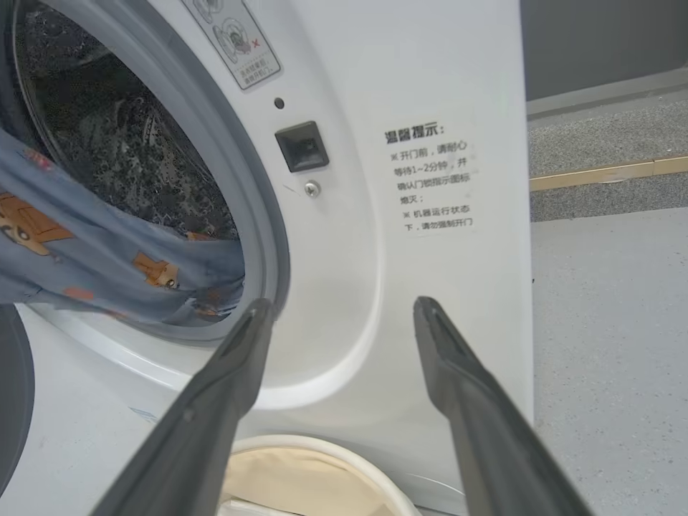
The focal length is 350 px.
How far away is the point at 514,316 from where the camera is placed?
19.3cm

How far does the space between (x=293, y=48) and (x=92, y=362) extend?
54.5 cm

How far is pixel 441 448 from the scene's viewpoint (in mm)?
317

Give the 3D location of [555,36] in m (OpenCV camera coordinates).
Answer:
(0.591, -0.621, 1.012)

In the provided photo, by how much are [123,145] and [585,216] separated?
39.49 inches

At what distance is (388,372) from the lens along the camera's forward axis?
10.37 inches

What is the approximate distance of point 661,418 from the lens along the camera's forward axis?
1.555 ft

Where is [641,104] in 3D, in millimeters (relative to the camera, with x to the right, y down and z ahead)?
(813, -422, 971)

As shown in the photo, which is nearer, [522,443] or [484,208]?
[522,443]

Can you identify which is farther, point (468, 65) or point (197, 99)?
point (197, 99)

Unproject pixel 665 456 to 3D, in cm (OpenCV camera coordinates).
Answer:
(43.3, 26.6, 43.7)

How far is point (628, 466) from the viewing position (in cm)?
44.3

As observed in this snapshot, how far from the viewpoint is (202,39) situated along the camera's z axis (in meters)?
0.177

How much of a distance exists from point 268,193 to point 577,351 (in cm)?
62.6

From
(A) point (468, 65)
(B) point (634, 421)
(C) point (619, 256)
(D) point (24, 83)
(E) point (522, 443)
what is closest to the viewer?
(E) point (522, 443)

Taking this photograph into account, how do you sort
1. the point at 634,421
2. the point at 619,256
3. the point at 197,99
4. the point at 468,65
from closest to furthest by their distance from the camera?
the point at 468,65, the point at 197,99, the point at 634,421, the point at 619,256

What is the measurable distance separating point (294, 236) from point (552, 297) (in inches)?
26.24

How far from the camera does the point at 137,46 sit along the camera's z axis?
18.6 cm

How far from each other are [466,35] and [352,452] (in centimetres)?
35.5

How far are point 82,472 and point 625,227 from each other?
4.425 feet

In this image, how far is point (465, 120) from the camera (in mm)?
142

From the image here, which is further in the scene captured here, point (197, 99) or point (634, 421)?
point (634, 421)

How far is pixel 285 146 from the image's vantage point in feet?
0.641
